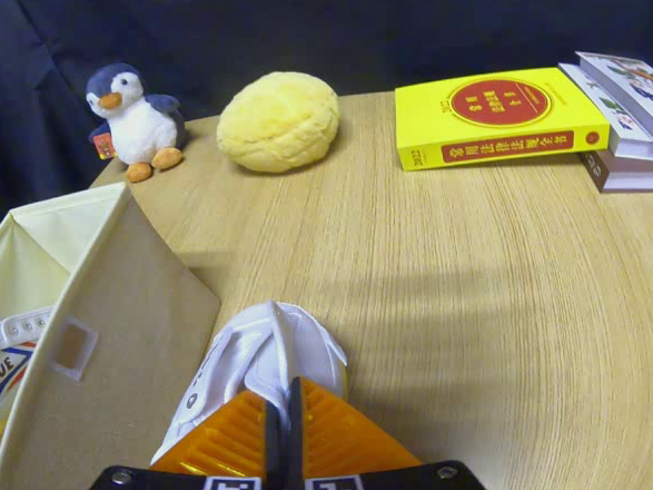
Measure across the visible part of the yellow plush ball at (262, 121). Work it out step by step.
Physical size ≈ 14.8 cm
Edges: (219, 121), (338, 121)
Apparent size = 338 - 219 = 119 px
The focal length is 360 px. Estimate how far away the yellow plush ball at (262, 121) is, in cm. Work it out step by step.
Distance from the camera = focal length × physical size / apparent size = 360 × 14.8 / 119 = 44.8 cm
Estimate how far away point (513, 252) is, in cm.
28.2
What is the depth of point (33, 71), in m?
0.701
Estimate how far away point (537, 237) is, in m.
0.281
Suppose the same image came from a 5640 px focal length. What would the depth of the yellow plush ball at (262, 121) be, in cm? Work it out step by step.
Distance from the camera = focal length × physical size / apparent size = 5640 × 14.8 / 119 = 701.4 cm
